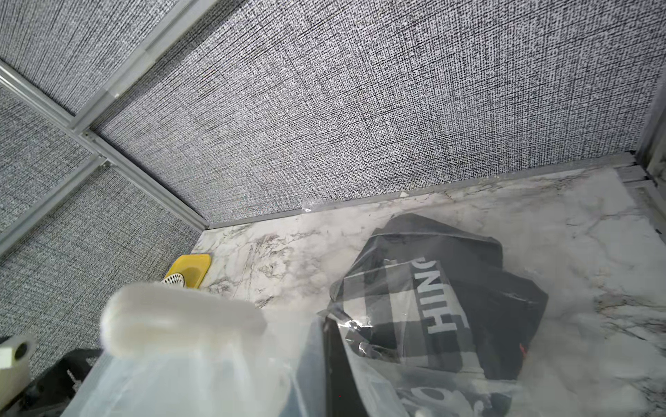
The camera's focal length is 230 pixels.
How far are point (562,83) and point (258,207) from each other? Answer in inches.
~30.6 inches
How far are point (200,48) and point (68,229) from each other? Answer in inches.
~26.3 inches
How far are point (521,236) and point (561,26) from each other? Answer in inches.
~10.7 inches
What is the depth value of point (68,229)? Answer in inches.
~27.1 inches
